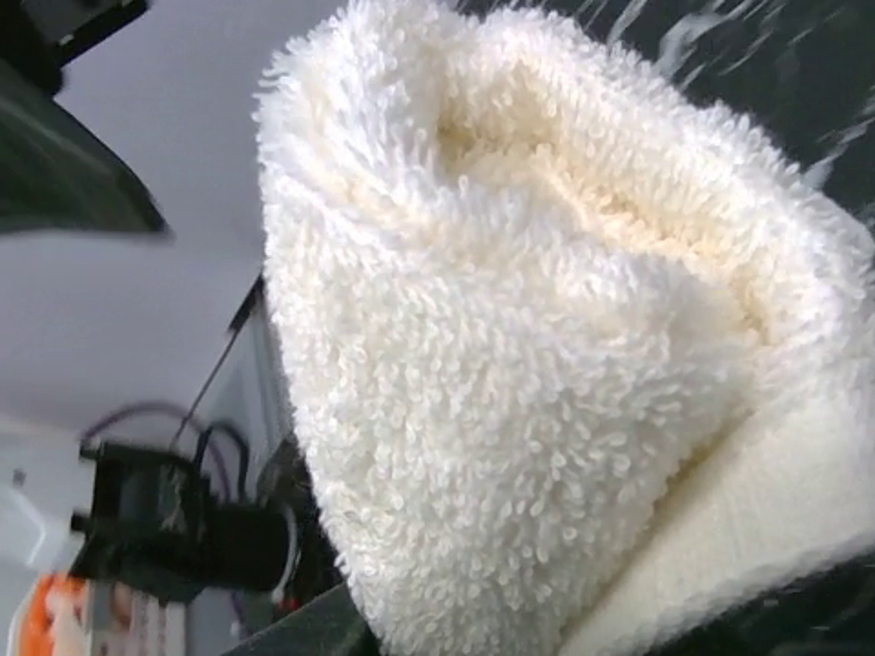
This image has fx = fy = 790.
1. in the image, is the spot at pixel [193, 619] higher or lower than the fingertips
lower
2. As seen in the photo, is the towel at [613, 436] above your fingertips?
yes
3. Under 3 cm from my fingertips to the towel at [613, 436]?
no
